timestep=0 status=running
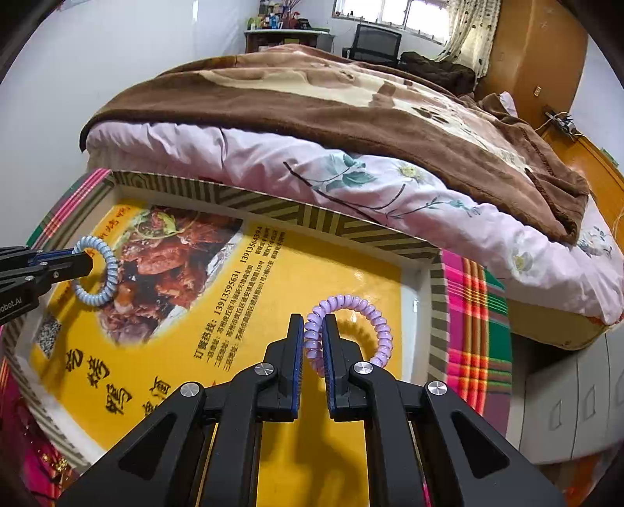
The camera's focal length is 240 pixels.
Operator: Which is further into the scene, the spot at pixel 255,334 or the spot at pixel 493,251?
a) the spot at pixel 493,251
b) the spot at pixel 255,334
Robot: a
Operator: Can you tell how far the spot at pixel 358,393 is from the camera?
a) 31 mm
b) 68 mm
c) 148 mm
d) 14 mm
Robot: b
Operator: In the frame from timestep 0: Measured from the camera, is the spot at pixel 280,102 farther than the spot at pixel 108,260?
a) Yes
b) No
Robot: a
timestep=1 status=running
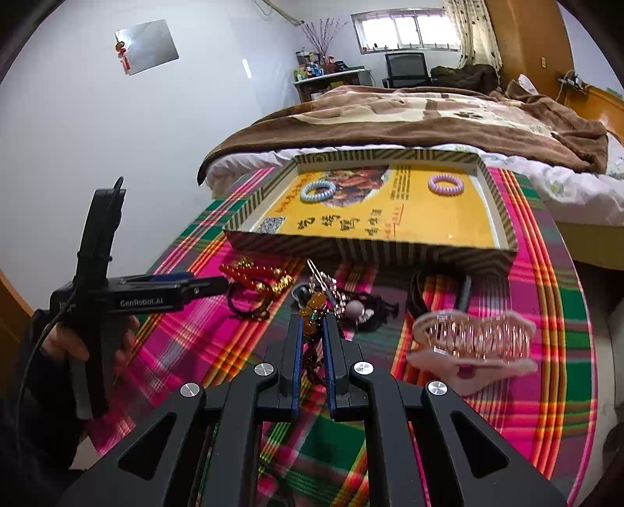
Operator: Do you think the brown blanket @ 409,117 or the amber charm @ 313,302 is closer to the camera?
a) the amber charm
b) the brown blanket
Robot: a
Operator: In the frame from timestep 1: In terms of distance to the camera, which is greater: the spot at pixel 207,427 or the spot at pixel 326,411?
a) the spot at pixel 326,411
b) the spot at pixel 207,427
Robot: a
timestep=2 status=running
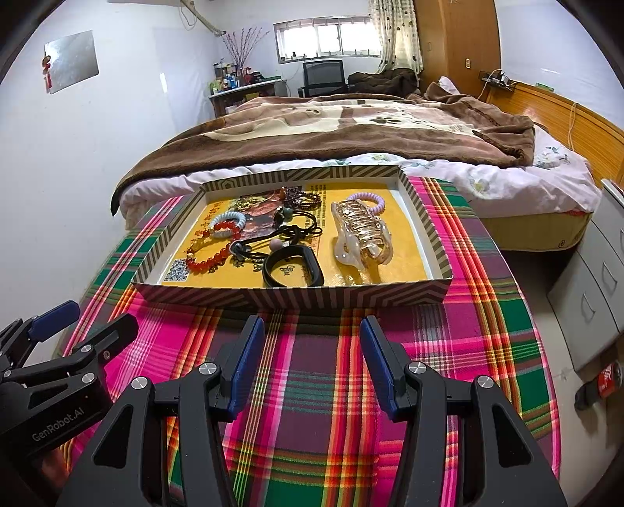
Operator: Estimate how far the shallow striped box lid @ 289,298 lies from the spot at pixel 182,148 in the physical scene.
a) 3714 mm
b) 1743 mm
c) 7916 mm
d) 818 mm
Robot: d
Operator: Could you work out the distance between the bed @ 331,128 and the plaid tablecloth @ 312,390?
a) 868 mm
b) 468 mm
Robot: a
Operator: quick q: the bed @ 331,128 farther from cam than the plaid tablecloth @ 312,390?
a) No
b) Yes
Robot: b
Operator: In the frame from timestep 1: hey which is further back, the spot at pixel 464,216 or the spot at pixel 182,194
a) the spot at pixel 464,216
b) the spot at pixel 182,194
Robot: b
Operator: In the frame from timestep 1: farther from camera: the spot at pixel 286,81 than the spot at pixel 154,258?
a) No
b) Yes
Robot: b
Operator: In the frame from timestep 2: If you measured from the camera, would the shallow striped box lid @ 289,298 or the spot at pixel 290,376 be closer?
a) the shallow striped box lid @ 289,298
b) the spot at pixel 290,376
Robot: b
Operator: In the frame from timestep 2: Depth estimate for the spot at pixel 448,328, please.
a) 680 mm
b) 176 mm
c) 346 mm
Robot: b
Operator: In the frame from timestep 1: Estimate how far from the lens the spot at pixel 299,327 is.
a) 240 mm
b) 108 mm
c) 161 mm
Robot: b
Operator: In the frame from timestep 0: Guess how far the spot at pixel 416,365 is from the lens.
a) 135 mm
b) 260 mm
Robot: a
